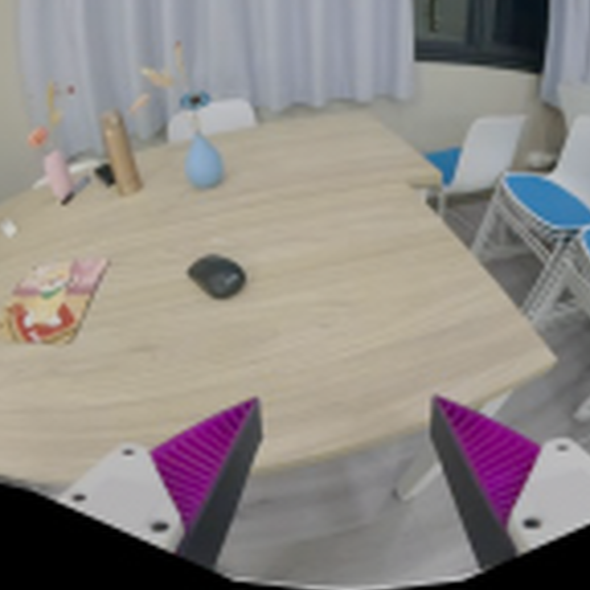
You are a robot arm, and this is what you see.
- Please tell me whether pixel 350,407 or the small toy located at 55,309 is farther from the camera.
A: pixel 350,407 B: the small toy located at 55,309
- B
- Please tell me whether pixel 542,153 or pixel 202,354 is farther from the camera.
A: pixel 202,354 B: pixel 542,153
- B
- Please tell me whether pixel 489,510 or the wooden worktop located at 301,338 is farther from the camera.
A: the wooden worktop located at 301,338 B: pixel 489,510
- A
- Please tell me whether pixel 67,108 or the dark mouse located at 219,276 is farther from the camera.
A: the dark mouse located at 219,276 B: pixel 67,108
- B
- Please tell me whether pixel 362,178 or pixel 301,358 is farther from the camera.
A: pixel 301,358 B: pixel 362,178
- B
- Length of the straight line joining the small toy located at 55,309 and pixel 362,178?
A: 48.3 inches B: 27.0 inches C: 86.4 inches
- B
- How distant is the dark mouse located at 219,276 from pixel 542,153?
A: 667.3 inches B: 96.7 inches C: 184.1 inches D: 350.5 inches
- B
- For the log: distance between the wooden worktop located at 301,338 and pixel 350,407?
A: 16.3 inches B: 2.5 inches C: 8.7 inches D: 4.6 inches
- D
